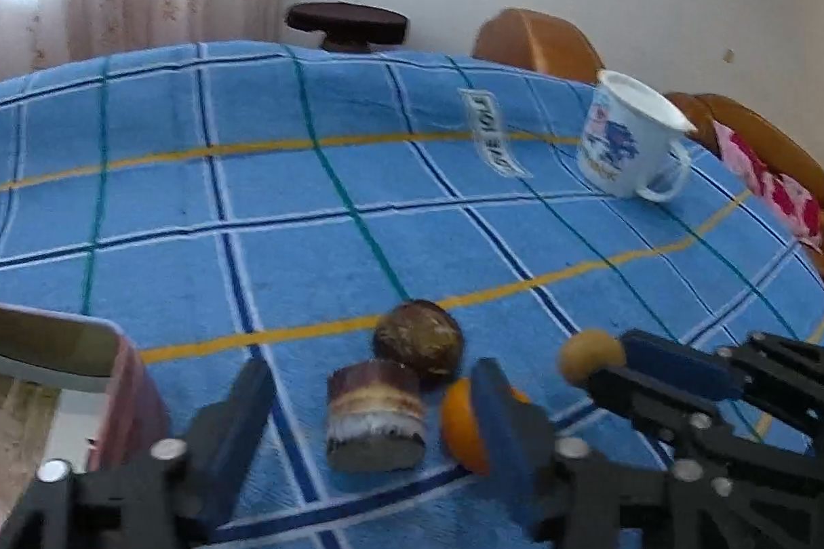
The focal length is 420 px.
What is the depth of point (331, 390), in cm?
13.4
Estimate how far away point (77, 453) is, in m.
0.12
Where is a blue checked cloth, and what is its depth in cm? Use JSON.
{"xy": [164, 194], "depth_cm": 23.4}
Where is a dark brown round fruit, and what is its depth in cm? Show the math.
Location: (416, 335)
Edge pixels: (384, 316), (459, 364)
Span in pixels = sqrt((459 - 384)^2 + (364 - 316)^2) = 89 px
Physical span ≈ 3.7 cm
Depth = focal length * physical span / span in pixels = 420 * 3.7 / 89 = 17.5 cm
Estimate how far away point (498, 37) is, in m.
1.43
